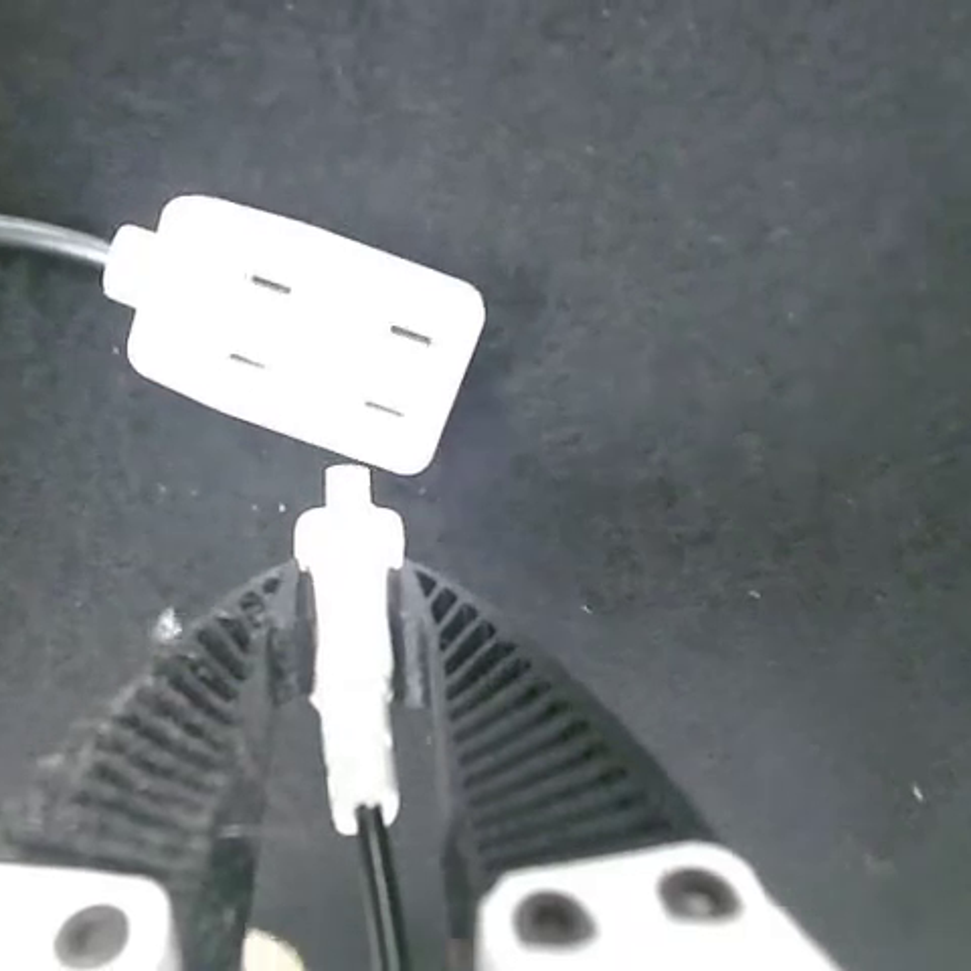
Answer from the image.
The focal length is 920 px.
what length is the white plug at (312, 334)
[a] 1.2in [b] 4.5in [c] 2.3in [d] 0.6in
[c] 2.3in

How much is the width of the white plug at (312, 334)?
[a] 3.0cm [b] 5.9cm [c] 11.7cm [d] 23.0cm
[a] 3.0cm

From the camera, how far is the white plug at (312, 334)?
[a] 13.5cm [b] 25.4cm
[a] 13.5cm

